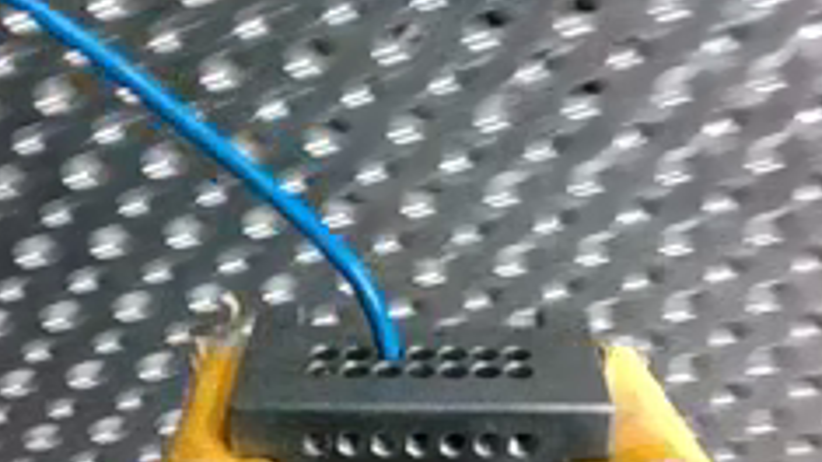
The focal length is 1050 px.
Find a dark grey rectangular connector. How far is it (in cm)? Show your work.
Position in the image: (477, 414)
Opposite edges: (236, 399), (606, 399)
Size in the image = 606 - 236 = 370 px
Physical size ≈ 4.0 cm
Distance = focal length × physical size / size in the image = 1050 × 4.0 / 370 = 11.4 cm
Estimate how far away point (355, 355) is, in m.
0.124
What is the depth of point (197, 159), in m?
0.252
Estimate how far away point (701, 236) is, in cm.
25.6
